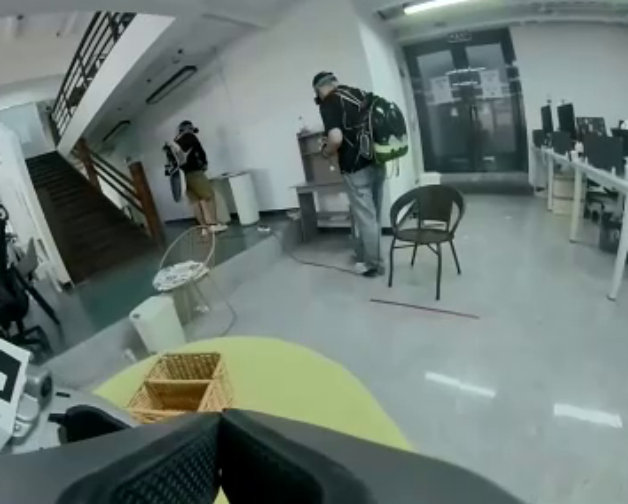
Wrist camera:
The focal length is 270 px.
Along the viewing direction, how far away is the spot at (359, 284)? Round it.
Approx. 2.3 m.
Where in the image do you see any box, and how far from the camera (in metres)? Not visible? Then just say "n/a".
(181, 382), 0.3 m
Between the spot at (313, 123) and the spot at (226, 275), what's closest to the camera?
The spot at (226, 275).
